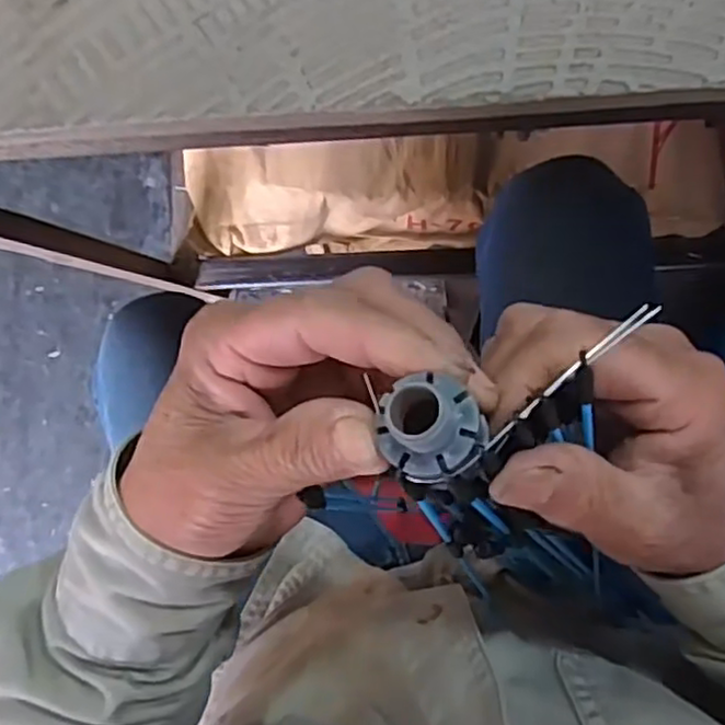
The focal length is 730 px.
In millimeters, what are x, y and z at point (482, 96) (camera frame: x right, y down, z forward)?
(46, -100, 275)

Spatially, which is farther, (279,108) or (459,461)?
(279,108)

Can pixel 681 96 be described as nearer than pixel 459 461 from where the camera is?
No

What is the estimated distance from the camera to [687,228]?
32.80 inches

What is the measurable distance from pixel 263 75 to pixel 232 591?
19.1cm

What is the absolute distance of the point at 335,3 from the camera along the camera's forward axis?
28.3cm

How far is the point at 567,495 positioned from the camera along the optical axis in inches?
7.06

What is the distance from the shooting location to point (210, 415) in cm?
21.1

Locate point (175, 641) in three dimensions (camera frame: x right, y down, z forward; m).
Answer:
(-0.062, 0.095, 0.252)

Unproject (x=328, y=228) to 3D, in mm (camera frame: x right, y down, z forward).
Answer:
(-39, -165, 916)

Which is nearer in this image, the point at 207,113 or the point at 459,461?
the point at 459,461

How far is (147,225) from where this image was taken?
107.9cm

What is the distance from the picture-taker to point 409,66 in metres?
0.279

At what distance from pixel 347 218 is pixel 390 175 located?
3.17 inches

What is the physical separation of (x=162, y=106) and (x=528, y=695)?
26.1cm

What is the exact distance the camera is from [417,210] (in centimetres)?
87.7

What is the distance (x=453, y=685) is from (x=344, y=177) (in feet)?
2.211

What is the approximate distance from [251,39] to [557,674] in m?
0.269

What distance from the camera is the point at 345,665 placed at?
1.078 ft

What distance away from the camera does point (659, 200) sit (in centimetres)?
83.0

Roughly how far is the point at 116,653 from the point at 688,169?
0.785m
